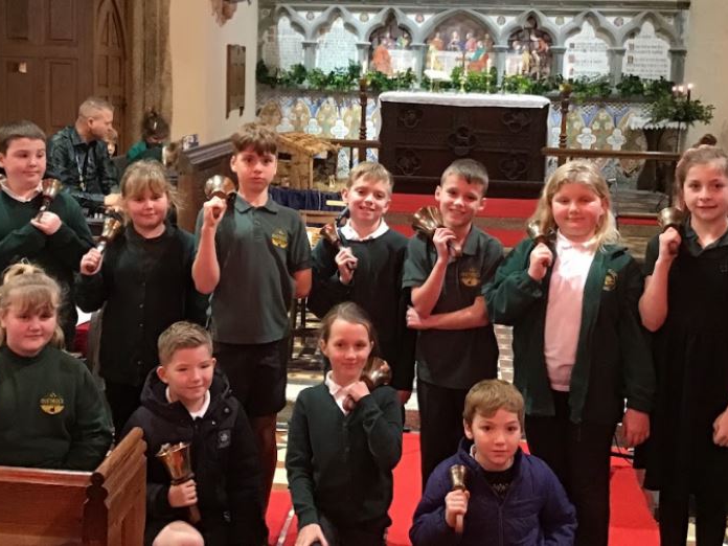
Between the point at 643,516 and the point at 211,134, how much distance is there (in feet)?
26.5

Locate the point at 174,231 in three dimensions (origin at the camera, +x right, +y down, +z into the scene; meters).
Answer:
(-0.65, -0.14, 3.54)

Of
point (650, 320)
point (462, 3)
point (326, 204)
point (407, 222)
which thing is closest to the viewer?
point (650, 320)

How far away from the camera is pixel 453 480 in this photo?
2.87 metres

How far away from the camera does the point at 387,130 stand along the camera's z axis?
38.7ft

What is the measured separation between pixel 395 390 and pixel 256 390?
0.53 metres

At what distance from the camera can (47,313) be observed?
3.03 m

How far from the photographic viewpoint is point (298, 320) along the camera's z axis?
7.51 metres

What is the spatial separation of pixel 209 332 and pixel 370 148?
8134 millimetres

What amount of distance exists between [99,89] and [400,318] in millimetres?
6196

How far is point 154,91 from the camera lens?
9.86 metres

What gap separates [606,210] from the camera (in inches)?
127

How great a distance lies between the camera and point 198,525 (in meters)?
3.15

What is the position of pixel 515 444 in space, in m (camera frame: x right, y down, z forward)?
(0.43, 0.48, 2.94)

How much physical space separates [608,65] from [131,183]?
10953 mm

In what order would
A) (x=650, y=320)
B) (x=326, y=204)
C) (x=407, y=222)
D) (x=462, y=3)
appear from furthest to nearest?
(x=462, y=3) > (x=407, y=222) > (x=326, y=204) > (x=650, y=320)

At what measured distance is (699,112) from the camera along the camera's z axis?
11.8 meters

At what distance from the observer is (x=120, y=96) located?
31.7ft

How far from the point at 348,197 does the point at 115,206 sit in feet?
2.64

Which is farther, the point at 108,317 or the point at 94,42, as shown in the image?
the point at 94,42

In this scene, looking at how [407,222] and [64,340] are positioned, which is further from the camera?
[407,222]

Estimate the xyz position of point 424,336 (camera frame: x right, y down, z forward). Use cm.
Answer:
(20, 21, 347)
